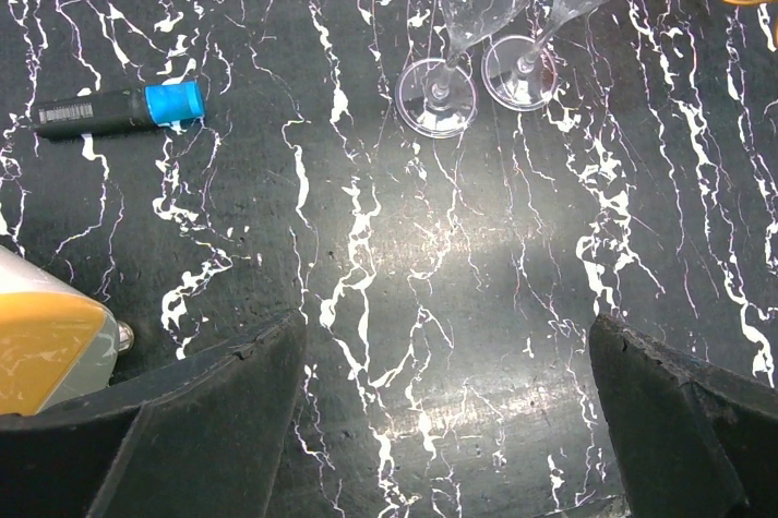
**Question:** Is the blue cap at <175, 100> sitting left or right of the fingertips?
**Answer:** left

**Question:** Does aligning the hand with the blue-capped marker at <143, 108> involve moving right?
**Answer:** no

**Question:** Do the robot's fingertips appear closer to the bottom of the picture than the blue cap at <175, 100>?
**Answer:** yes

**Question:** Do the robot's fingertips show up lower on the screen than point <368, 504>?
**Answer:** no

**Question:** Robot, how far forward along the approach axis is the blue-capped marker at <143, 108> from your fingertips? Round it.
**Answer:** 21 cm

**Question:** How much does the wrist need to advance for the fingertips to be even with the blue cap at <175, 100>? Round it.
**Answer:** 22 cm

